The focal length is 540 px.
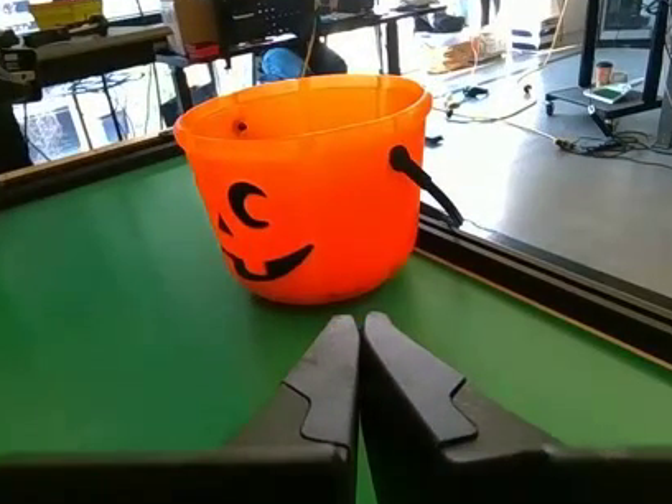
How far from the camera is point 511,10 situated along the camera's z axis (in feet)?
17.46

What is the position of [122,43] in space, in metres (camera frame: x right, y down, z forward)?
(-0.435, -0.424, 1.057)

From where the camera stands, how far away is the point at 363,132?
0.31 metres

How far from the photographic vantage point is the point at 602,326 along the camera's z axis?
33.7 cm

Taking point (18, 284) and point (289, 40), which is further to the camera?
point (289, 40)

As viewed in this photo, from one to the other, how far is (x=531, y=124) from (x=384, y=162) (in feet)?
11.95

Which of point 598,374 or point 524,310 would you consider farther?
point 524,310

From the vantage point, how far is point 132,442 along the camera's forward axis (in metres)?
0.29

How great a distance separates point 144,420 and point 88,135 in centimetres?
354.4

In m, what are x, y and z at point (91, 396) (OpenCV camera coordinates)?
(-0.153, 0.090, 0.327)

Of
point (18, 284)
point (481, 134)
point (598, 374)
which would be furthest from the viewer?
point (481, 134)

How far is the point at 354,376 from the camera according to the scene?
76 millimetres

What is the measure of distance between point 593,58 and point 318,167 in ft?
13.39

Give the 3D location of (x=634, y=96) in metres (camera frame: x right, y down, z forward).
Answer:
(1.907, -0.996, 3.466)

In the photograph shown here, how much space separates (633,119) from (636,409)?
3783mm

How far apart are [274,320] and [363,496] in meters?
0.15

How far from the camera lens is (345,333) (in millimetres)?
92

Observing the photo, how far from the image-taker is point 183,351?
35.8 cm

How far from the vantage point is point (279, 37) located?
267.5cm

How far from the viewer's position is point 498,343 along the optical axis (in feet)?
1.10

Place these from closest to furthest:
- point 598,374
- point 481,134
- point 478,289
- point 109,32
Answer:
point 598,374 < point 478,289 < point 109,32 < point 481,134

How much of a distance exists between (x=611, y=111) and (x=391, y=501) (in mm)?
3776

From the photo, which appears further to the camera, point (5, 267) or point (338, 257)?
point (5, 267)
